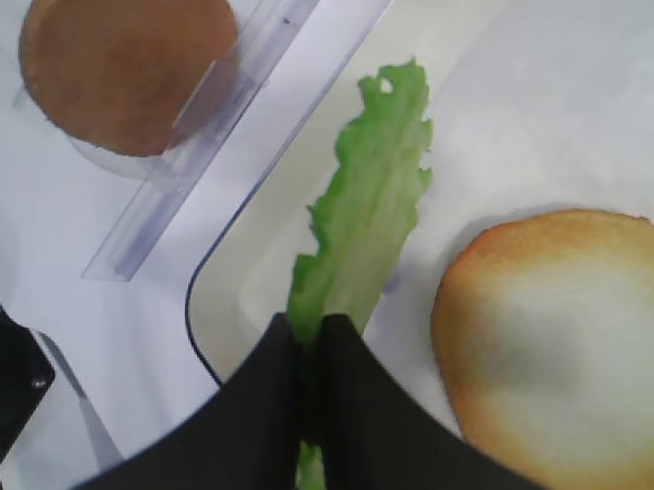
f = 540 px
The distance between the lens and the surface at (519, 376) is 18.3cm.
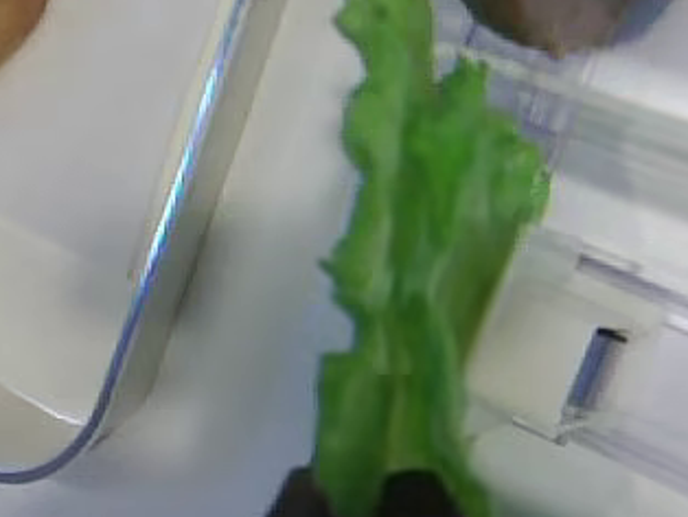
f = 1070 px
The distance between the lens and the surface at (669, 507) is 19.8cm.
